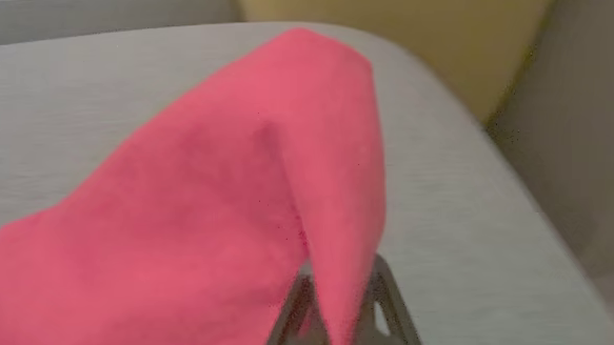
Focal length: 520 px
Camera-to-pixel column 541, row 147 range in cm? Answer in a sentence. Pixel column 541, row 147 sits about 60.9 centimetres away.
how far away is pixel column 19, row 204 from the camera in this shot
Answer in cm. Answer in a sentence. It's roughly 23.4 centimetres from the lens.
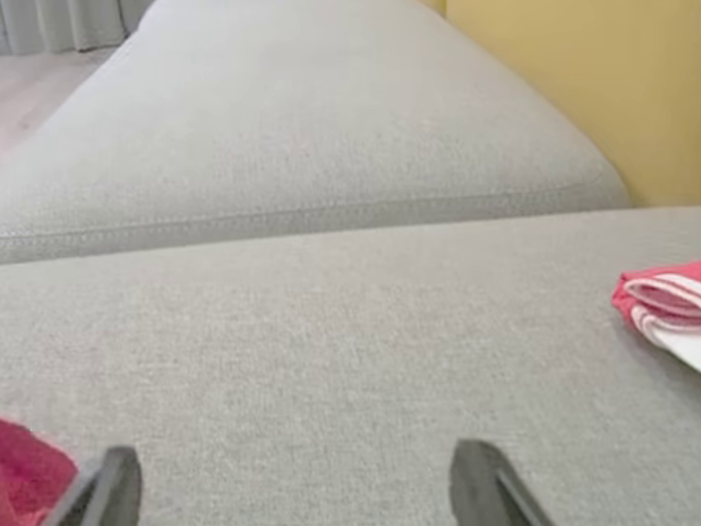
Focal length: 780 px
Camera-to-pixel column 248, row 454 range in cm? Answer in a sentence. Pixel column 248, row 454 sits about 24.1 centimetres away.
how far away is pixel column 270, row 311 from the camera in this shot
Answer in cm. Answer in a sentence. It's roughly 33.4 centimetres from the lens.
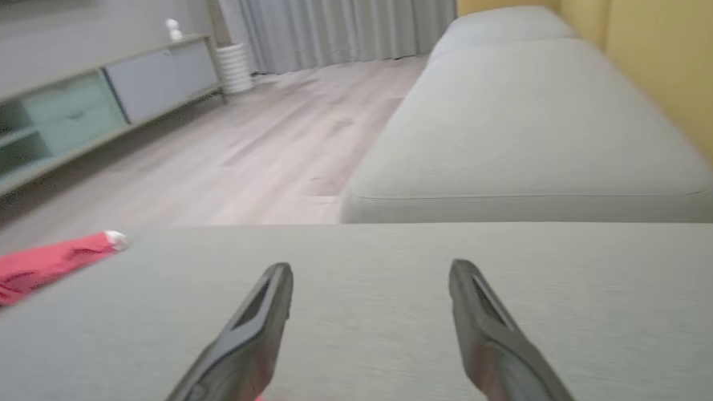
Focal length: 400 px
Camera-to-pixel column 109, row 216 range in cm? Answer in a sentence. Pixel column 109, row 216 sits about 165.7 centimetres away.
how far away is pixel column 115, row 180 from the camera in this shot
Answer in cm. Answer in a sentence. It's roughly 204.1 centimetres from the lens.
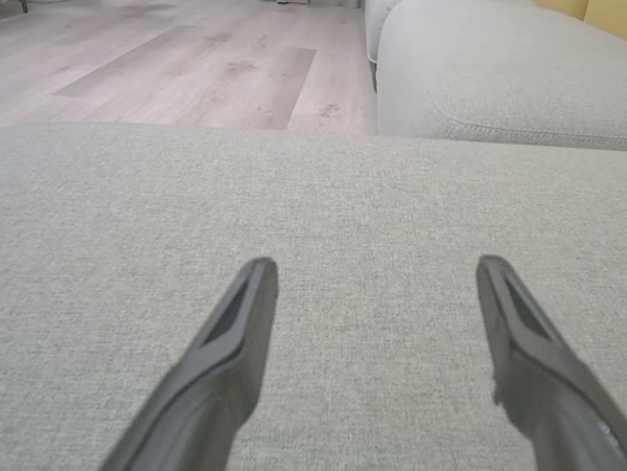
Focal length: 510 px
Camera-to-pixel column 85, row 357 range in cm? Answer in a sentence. Pixel column 85, row 357 sits about 21.2 centimetres away.
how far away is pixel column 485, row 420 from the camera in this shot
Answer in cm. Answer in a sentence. It's roughly 18.4 centimetres from the lens.
